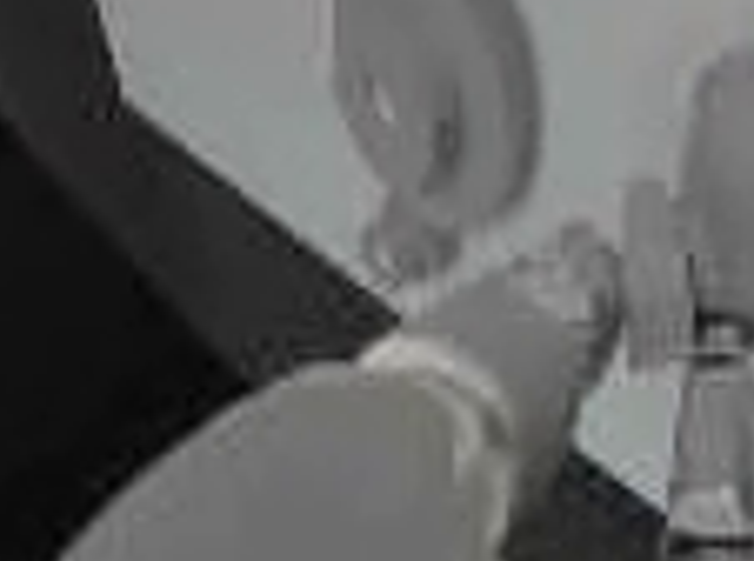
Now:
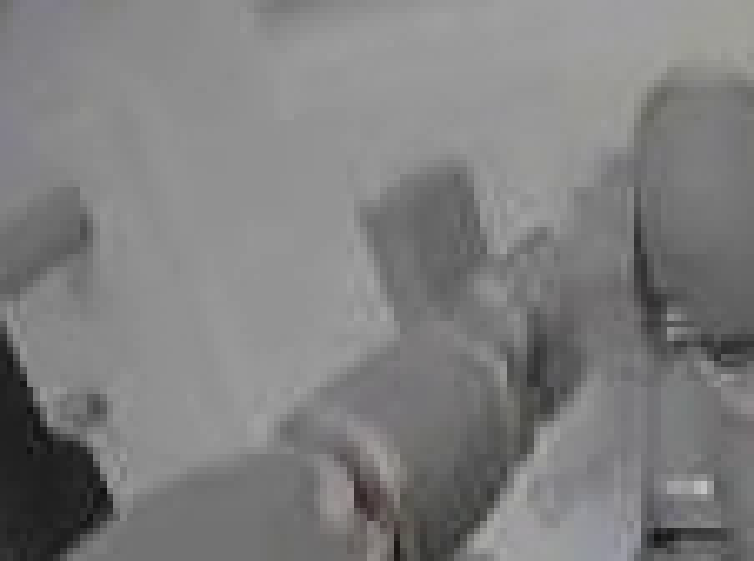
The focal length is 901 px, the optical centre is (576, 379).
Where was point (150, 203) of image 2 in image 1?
out of view
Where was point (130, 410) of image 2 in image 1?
out of view
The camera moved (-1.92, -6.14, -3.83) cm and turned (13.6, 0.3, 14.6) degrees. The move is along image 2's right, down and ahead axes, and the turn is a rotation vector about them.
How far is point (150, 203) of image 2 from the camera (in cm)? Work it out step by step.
Match in image 1: out of view, so can't triangulate
Estimated depth ~ 22.6 cm
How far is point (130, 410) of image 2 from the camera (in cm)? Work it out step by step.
Match in image 1: out of view, so can't triangulate
Estimated depth ~ 28.5 cm
